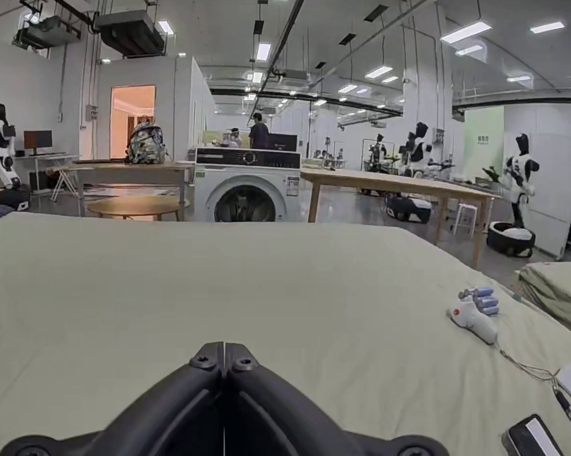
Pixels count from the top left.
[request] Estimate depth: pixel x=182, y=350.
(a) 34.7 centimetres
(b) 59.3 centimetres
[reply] a
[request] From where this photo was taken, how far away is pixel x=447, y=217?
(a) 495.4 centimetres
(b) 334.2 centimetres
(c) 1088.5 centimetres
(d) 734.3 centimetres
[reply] a
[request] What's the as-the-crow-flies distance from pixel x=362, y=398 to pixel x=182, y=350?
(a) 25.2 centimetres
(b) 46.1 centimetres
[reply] a
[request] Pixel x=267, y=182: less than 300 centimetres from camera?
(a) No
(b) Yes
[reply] b
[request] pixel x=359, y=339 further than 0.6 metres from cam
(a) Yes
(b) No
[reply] b
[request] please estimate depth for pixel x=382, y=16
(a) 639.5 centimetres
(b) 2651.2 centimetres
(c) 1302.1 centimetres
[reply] a
